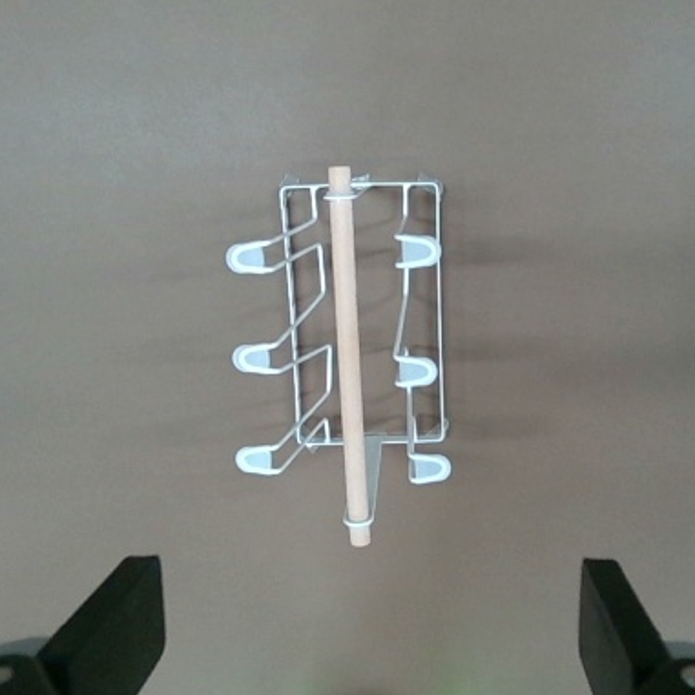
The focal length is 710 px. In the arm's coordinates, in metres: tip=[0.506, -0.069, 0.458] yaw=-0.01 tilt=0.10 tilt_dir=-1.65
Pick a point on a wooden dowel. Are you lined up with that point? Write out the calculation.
Wooden dowel: at (340, 176)
Where the gripper would land: (407, 309)
Offset right in the picture ≈ -0.035 m
Offset up in the picture ≈ 0.107 m
Picture right, in the arm's axes = (cos(yaw), sin(yaw)) = (cos(-0.01), sin(-0.01)) = (1.000, -0.010)
Picture up, in the arm's axes = (-sin(yaw), cos(yaw)) = (0.010, 1.000)
Move = offset right · picture right + offset up · picture up = -0.035 · (1.000, -0.010) + 0.107 · (0.010, 1.000) = (-0.034, 0.107) m
New position = tip + move = (0.506, -0.069) + (-0.034, 0.107) = (0.472, 0.038) m
Distance to move = √((-0.034)² + 0.107²) = 0.112 m
Lined up (within 0.02 m)? 0.112 ≥ 0.02, so no
